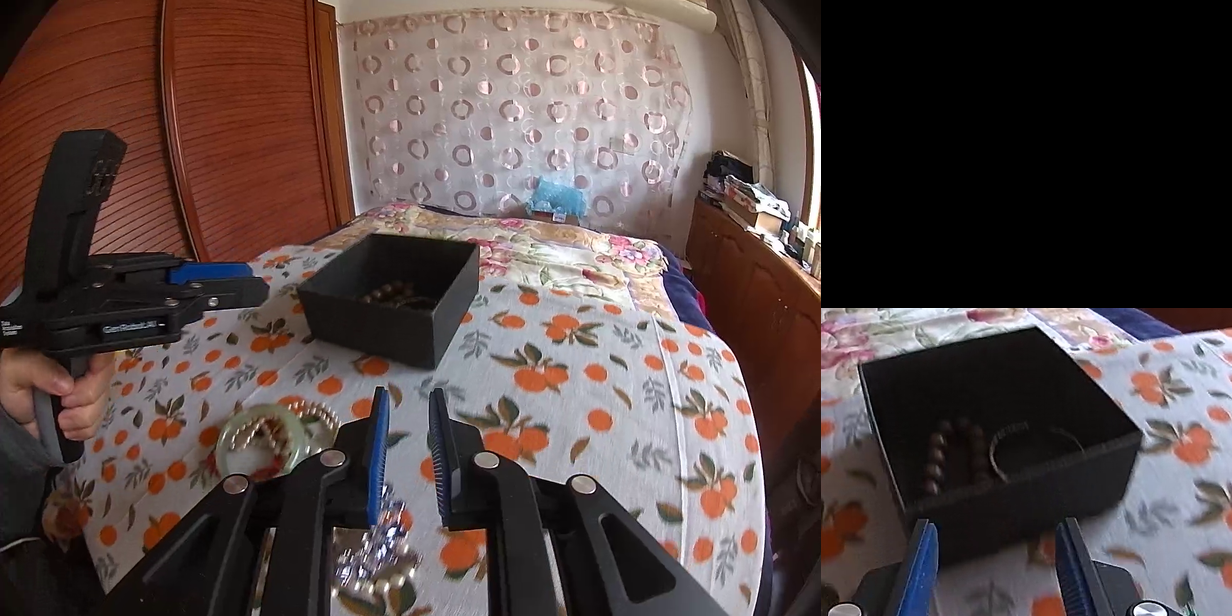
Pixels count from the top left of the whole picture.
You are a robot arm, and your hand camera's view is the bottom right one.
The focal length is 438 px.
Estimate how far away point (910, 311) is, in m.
1.14
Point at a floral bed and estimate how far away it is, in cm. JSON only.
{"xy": [856, 338], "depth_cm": 103.3}
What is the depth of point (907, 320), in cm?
110.9
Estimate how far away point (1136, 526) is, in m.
0.24
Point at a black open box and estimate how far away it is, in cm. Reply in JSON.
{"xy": [1000, 429], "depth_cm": 29.8}
